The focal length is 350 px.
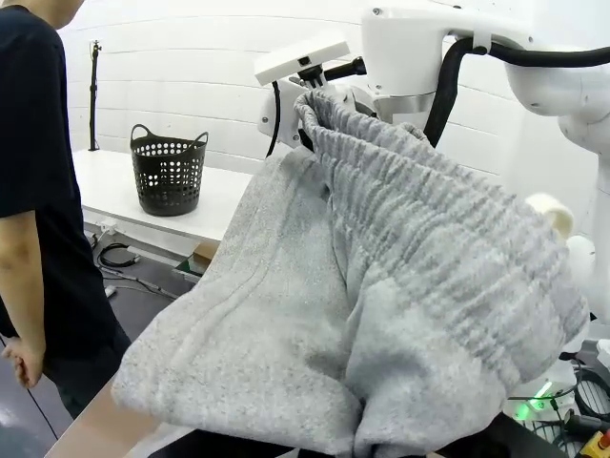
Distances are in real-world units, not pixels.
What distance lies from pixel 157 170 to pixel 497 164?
1531 millimetres

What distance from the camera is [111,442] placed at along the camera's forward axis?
0.348m

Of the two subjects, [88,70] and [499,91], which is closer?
[499,91]

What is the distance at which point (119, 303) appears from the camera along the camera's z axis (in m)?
1.808

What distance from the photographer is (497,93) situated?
140.3cm

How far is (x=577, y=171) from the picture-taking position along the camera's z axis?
137.9 centimetres

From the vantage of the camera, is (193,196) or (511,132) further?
(511,132)

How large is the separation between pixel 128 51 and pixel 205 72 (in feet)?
1.924

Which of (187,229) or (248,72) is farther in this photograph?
(248,72)

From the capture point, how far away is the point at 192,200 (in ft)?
3.231

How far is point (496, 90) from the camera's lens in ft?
4.589

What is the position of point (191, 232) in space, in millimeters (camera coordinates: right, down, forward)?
(-305, -1, 896)

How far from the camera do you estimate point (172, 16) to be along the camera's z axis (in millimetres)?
1576

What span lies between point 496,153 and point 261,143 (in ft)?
3.982

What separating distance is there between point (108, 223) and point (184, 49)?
134.7 centimetres

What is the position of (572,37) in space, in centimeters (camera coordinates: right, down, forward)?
(136.2, -99.0, 114.9)

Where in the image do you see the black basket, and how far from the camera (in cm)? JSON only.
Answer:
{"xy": [169, 172], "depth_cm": 90.4}

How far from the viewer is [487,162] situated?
1.543 m
